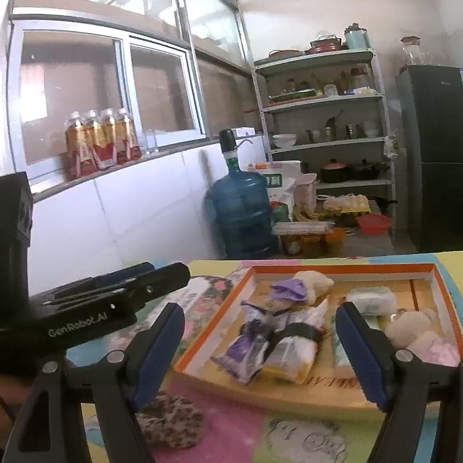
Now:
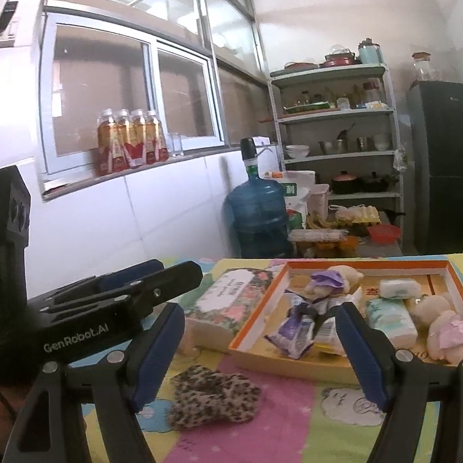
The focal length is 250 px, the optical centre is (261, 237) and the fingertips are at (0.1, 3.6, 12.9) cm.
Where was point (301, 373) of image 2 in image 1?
[250, 400]
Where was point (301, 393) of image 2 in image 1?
[248, 422]
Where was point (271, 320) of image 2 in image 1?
[228, 334]
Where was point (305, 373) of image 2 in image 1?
[254, 400]
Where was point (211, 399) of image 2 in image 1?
[151, 423]
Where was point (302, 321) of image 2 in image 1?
[256, 339]
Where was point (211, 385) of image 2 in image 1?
[154, 408]
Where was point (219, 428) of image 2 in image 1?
[162, 451]
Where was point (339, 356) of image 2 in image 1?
[292, 383]
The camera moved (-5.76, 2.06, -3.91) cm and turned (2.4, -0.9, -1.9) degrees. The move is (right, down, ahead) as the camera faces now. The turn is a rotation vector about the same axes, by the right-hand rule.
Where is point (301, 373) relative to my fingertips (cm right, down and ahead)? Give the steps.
Same point in image 1: (250, 400)
Lens distortion: too large to triangulate
Estimated depth ≈ 23.5 cm
Right of the camera ≈ 4.3 cm
Down from the camera ≈ 14.5 cm
Offset = (right, down, depth) − fingertips = (4.3, 14.5, 23.5) − (0.1, 3.6, 12.9) = (4.2, 10.9, 10.6) cm
Between the fingers? no
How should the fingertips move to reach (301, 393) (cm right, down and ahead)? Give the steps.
Same point in image 1: (248, 422)
Lens distortion: too large to triangulate
Estimated depth ≈ 22.2 cm
Right of the camera ≈ 4.2 cm
Down from the camera ≈ 16.4 cm
Offset = (right, down, depth) − fingertips = (4.2, 16.4, 22.2) − (0.1, 3.6, 12.9) = (4.1, 12.8, 9.3) cm
Between the fingers? no
